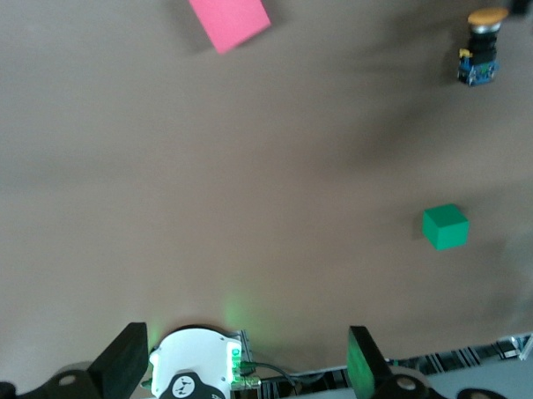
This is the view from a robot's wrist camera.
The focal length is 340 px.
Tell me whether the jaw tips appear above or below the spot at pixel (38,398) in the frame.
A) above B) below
A) above

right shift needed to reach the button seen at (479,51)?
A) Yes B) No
A) Yes

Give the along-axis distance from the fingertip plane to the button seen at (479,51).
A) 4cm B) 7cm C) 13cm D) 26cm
D) 26cm

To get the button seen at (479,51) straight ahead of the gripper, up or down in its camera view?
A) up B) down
A) up

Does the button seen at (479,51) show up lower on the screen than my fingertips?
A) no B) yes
A) no

